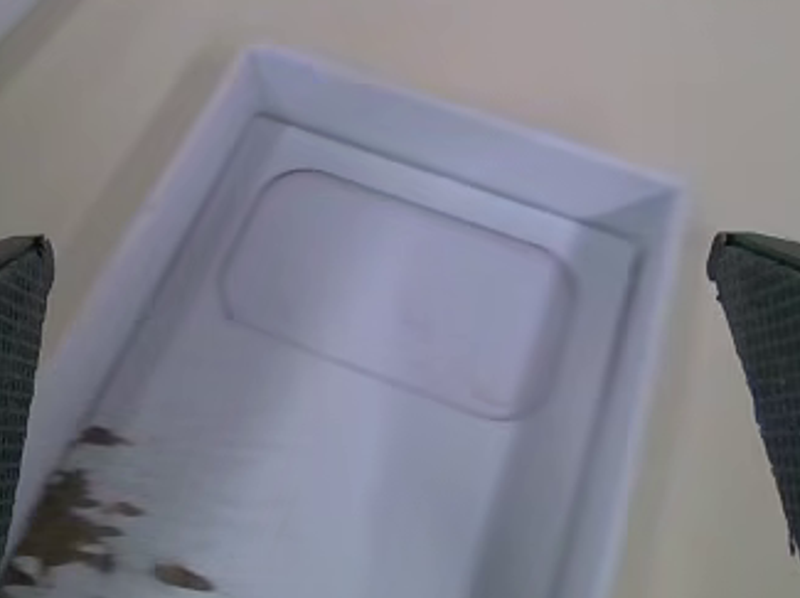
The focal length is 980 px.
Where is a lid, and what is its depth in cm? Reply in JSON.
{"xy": [338, 451], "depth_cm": 17.9}
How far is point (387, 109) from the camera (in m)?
0.21
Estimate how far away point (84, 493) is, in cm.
17.1
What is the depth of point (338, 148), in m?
0.22
